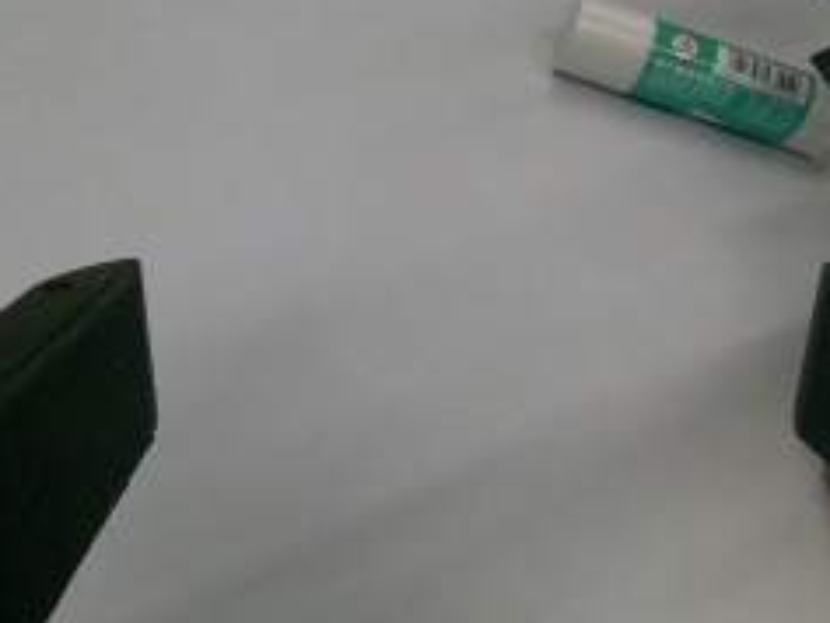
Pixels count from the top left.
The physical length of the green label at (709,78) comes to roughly 5 centimeters.
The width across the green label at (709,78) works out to 2 centimeters.
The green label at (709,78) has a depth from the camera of 24 centimeters.
